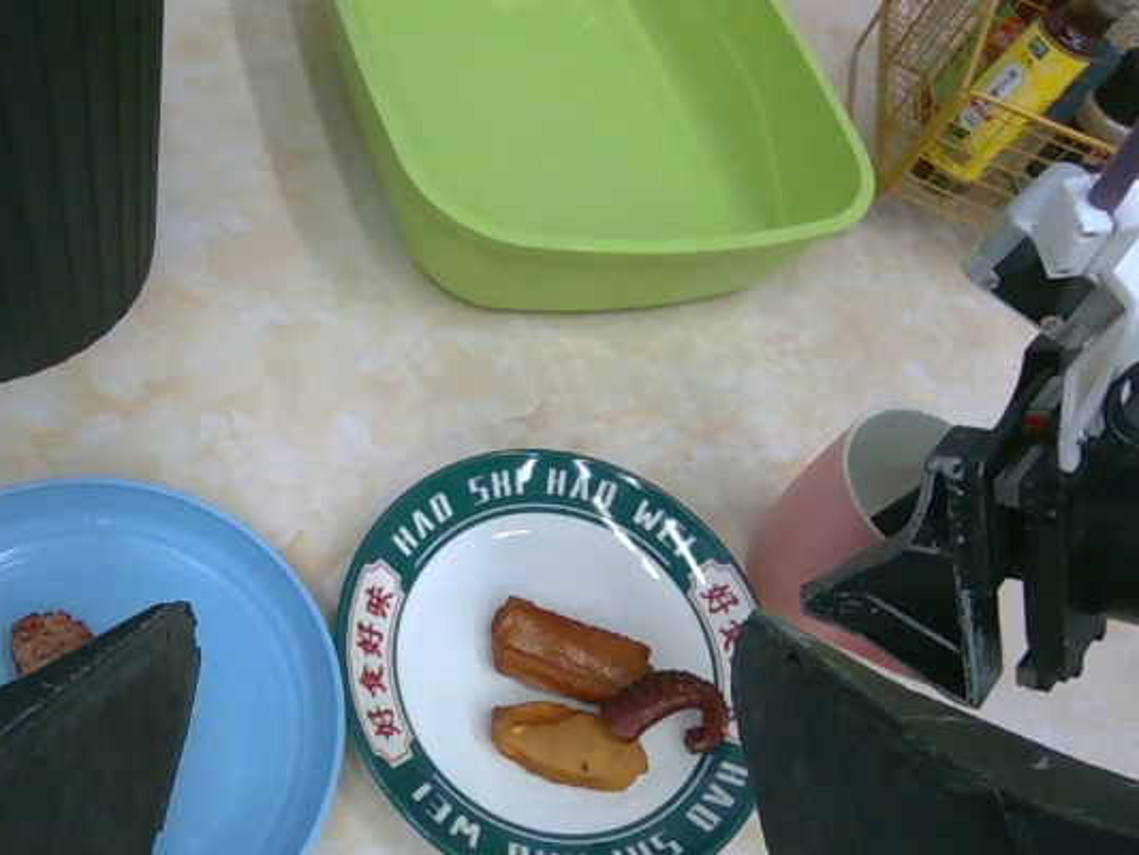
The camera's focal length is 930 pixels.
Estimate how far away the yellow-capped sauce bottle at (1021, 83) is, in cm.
52.4
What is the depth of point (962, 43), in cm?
55.8
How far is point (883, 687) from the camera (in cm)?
10.7
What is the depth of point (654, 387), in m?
0.506
